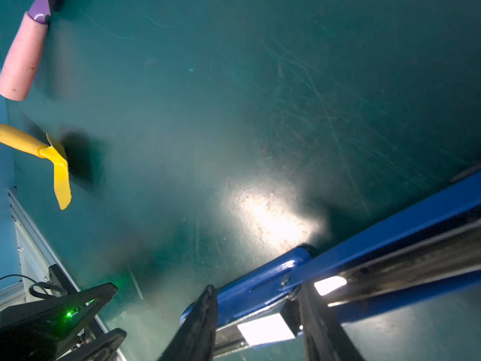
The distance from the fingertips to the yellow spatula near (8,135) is 39.9 cm.
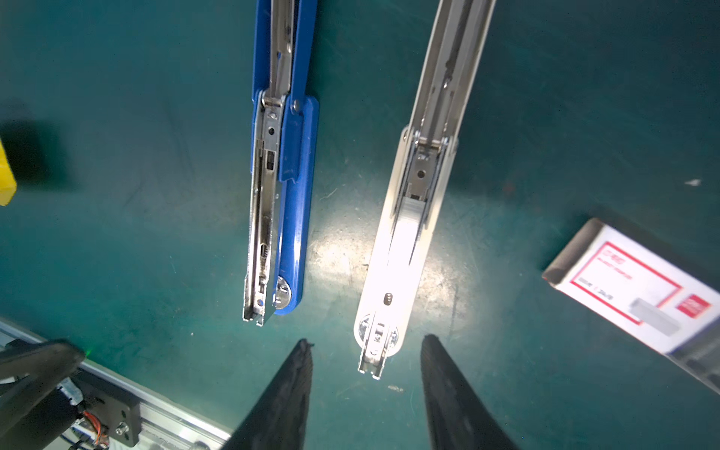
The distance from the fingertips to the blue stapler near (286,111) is 11.4 cm.
